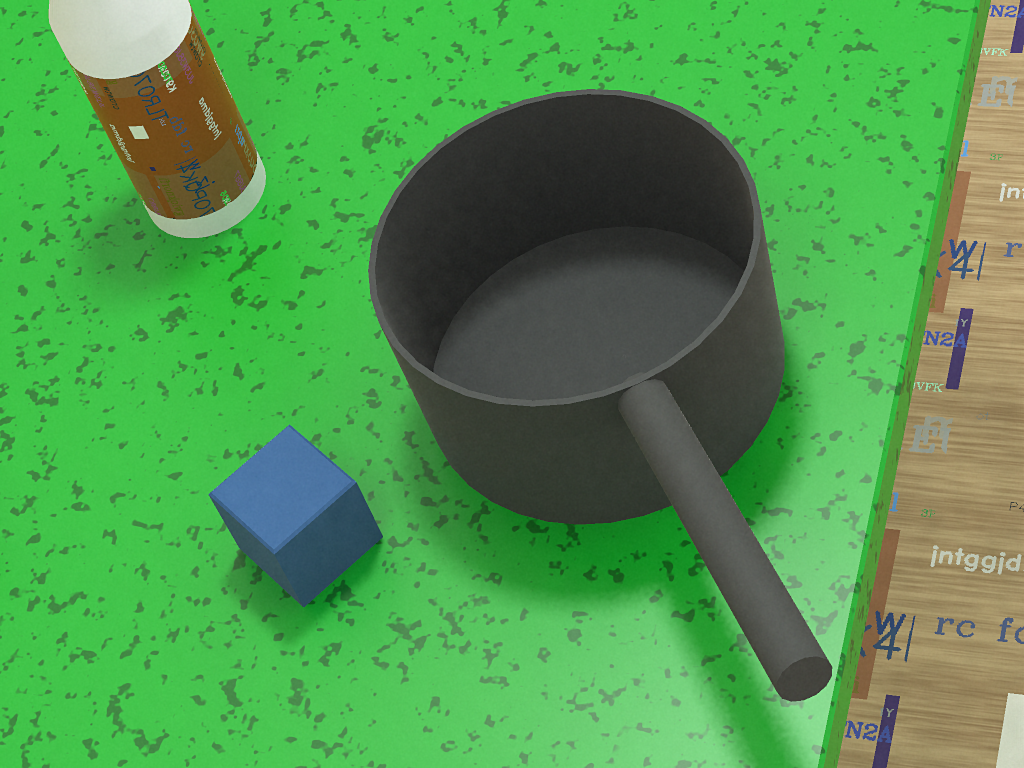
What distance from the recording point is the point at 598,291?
118.3cm

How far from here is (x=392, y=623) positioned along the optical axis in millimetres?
1107

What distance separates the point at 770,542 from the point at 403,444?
0.179 m

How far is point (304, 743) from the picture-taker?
42.61 inches

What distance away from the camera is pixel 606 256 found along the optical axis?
47.00 inches

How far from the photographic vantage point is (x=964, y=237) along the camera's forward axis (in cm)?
198.6

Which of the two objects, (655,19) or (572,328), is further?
(655,19)

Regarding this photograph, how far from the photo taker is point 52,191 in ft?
4.272

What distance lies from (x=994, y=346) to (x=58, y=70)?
0.839m

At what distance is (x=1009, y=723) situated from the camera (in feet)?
5.714

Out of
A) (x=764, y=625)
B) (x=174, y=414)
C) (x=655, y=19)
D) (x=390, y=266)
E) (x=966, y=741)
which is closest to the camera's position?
(x=764, y=625)

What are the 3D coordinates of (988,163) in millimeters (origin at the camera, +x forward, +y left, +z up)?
(2023, -376, 174)

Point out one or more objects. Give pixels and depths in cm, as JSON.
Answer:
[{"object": "pot", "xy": [590, 300], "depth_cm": 118.1}]

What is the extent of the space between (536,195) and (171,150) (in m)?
0.176

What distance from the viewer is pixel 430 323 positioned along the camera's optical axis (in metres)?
1.172

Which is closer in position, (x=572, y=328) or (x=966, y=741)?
(x=572, y=328)

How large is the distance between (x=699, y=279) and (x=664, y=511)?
123 millimetres

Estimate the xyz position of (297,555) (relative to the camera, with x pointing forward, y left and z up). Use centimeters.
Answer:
(109.7, 9.2, -7.3)
